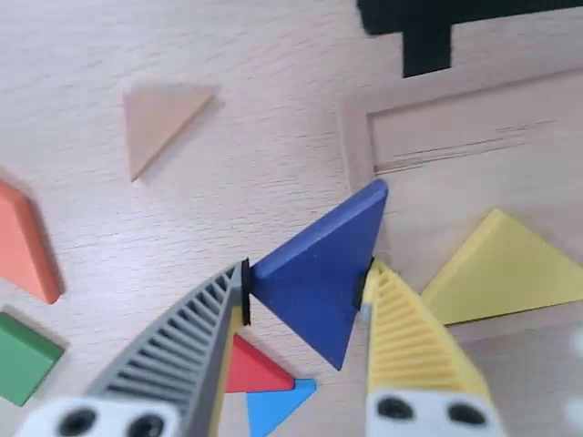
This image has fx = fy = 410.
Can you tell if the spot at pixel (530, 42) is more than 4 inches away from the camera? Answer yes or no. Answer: Yes
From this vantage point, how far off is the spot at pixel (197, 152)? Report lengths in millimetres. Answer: Roughly 170 millimetres from the viewpoint.
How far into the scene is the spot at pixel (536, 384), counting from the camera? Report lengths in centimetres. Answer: Approximately 20.7 centimetres.
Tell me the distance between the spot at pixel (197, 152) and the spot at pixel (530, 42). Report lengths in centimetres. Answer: About 13.4 centimetres apart.
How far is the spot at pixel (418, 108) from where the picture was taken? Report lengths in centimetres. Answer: Around 16.2 centimetres.
